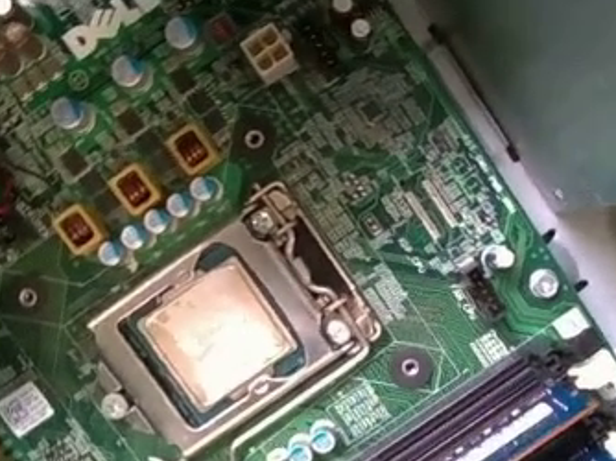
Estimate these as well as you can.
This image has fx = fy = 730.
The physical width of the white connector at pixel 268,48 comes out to 1.1 cm.
